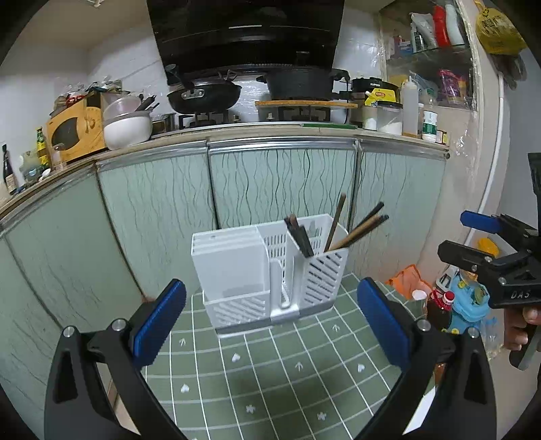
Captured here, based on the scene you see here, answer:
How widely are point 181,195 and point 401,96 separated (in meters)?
0.922

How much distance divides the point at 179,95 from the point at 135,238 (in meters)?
0.573

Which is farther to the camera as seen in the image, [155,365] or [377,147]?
[377,147]

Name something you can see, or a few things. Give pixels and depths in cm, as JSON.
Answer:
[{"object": "white bowl", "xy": [127, 130], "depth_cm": 50.5}, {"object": "green checked table", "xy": [271, 379], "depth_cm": 26.7}, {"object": "table run green cabinet doors", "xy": [277, 183], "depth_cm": 62.3}, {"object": "wok", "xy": [203, 96], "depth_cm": 63.9}, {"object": "pot", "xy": [301, 83], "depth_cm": 66.6}, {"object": "white slotted utensil holder", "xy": [267, 271], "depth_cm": 29.6}]

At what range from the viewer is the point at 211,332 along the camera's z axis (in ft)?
1.154

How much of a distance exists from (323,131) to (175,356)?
662 mm

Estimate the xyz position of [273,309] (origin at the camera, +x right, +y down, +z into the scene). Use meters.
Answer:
(0.005, 0.150, 0.344)

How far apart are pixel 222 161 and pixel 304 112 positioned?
0.471 meters

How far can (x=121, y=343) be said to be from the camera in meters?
0.053

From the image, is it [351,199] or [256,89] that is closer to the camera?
[351,199]

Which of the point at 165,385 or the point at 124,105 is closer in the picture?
the point at 165,385

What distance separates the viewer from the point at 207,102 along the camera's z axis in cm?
67.7

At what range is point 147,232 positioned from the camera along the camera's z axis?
2.221 feet

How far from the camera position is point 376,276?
0.820 metres

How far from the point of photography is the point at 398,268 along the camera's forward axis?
2.680 feet

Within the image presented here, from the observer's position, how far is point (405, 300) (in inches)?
14.91

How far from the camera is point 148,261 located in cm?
74.0

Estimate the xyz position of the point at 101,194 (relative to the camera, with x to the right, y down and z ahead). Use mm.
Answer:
(-632, -113, 587)
